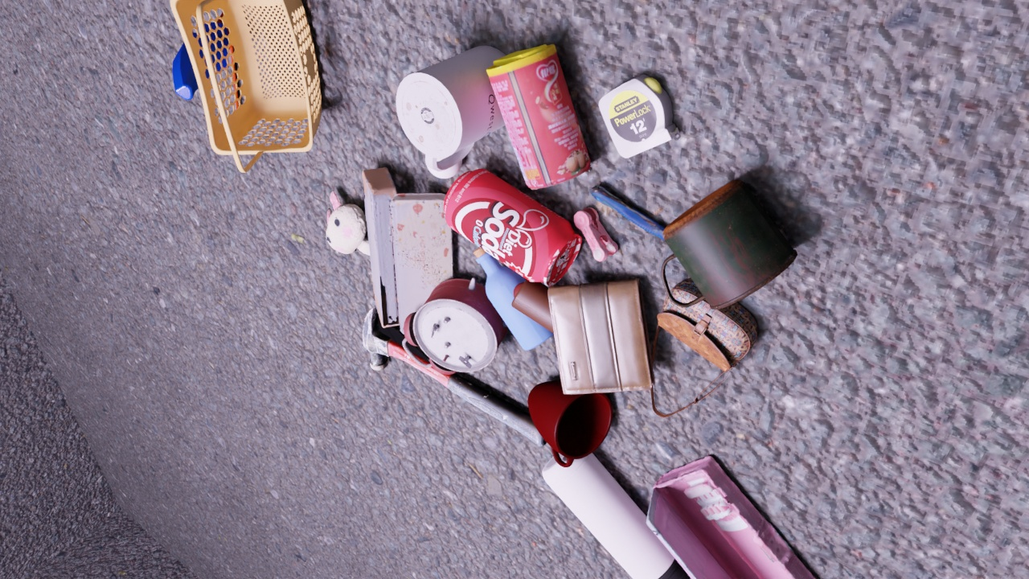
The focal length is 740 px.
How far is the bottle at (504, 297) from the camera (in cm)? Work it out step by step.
Opposite edges: (480, 248), (532, 349)
Real span ≈ 13.3 cm
Span in pixels = √((532 - 480)² + (349 - 248)²) = 114 px
Depth = focal length · real span / span in pixels = 740 · 13.3 / 114 = 86.3 cm
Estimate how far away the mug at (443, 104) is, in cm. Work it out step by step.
Opposite edges: (449, 58), (449, 178)
Real span ≈ 12.0 cm
Span in pixels = 178 - 58 = 120 px
Depth = focal length · real span / span in pixels = 740 · 12.0 / 120 = 74.0 cm
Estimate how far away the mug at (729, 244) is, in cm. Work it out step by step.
Opposite edges: (696, 203), (758, 290)
Real span ≈ 9.2 cm
Span in pixels = √((758 - 696)² + (290 - 203)²) = 107 px
Depth = focal length · real span / span in pixels = 740 · 9.2 / 107 = 63.6 cm
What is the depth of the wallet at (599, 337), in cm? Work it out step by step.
Opposite edges: (594, 283), (607, 393)
Real span ≈ 11.7 cm
Span in pixels = √((607 - 594)² + (393 - 283)²) = 111 px
Depth = focal length · real span / span in pixels = 740 · 11.7 / 111 = 78.0 cm
